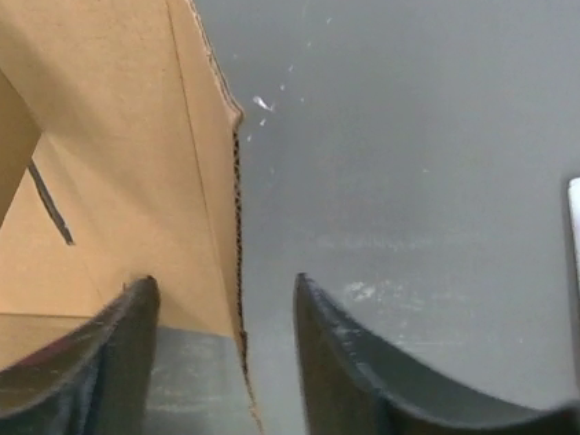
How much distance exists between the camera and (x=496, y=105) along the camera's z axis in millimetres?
310

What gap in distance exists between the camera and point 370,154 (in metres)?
0.302

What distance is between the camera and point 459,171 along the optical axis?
30.5 centimetres

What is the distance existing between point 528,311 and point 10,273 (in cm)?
26.4

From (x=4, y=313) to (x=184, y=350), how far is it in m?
0.096

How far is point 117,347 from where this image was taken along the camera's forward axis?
0.313ft

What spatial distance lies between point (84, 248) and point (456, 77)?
0.726 feet

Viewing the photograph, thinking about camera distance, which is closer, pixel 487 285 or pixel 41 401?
pixel 41 401

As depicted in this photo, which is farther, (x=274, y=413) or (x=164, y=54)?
(x=274, y=413)

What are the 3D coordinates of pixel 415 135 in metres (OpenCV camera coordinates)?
(0.069, -0.045, 0.305)

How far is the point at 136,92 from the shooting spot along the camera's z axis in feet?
0.473

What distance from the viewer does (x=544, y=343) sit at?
0.298 metres

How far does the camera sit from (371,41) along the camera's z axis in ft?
1.013

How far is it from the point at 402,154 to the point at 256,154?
8.0 cm

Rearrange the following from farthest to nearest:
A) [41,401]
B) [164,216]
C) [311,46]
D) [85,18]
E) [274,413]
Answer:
[311,46], [274,413], [164,216], [85,18], [41,401]

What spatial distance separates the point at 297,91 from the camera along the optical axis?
0.303 meters

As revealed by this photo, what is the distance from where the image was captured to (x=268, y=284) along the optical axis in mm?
291

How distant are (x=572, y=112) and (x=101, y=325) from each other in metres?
0.296

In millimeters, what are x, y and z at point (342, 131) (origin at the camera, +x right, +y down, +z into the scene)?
(29, -48, 302)

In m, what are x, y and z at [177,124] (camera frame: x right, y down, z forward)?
(-0.032, -0.026, 0.152)

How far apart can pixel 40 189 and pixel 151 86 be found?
0.070 meters

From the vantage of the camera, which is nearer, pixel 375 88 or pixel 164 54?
pixel 164 54

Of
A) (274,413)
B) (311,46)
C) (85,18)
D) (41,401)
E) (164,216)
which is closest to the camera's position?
(41,401)
